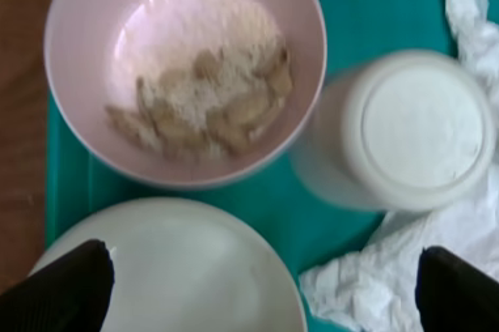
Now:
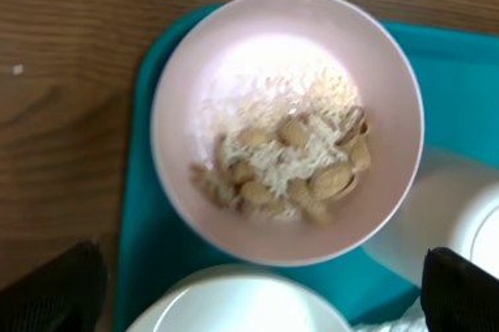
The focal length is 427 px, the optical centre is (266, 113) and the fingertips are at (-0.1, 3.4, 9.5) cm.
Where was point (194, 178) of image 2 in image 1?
[111, 120]
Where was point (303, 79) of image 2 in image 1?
[220, 18]
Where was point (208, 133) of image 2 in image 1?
[130, 81]
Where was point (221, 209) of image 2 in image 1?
[143, 150]
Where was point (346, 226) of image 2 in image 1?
[267, 144]
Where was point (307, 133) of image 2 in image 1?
[220, 64]
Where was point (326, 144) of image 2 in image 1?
[241, 71]
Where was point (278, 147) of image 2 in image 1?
[194, 81]
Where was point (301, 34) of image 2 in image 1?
out of view
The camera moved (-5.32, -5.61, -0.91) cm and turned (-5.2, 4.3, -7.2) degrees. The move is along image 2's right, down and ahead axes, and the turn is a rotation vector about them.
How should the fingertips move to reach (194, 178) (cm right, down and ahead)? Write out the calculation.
Match in image 1: (111, 120)
Lens distortion: small
Corrected for the turn = (111, 120) rotated by (5.2, -4.3, 7.2) degrees = (76, 59)
Disparity in y = 59 - 178 = -119 px
Pixels from centre = 59 - 113 = -54 px
Depth = (focal length · move down - pixels from centre · move ahead) / disparity = (427 · (-5.61) - (-54) · (-0.91)) / (-119) = (-2395.47 - 49.14) / (-119) = -2444.61 / (-119) = 20.5 cm
Right of the camera = (x - centre x) · depth / focal length = (194 - 266) · 20.5 / 427 = -3.5 cm
Down from the camera = (y - centre y) · depth / focal length = (178 - 113) · 20.5 / 427 = 3.1 cm
Offset = (right, down, depth) - fingertips = (-3.5, 3.1, 20.5) - (-0.1, 3.4, 9.5) = (-3.4, -0.3, 11.0) cm
Would the fingertips close on that exact spot? no
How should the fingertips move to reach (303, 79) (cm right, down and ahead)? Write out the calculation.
Match in image 1: (220, 18)
Lens distortion: small
Corrected for the turn = (220, 18) rotated by (5.2, -4.3, 7.2) degrees = (201, -32)
Disparity in y = -32 - 79 = -111 px
Pixels from centre = -32 - 113 = -145 px
Depth = (focal length · move down - pixels from centre · move ahead) / disparity = (427 · (-5.61) - (-145) · (-0.91)) / (-111) = (-2395.47 - 131.95) / (-111) = -2527.42 / (-111) = 22.8 cm
Right of the camera = (x - centre x) · depth / focal length = (303 - 266) · 22.8 / 427 = 2.0 cm
Down from the camera = (y - centre y) · depth / focal length = (79 - 113) · 22.8 / 427 = -1.8 cm
Offset = (right, down, depth) - fingertips = (2.0, -1.8, 22.8) - (-0.1, 3.4, 9.5) = (2.1, -5.2, 13.3) cm
Would the fingertips close on that exact spot? no
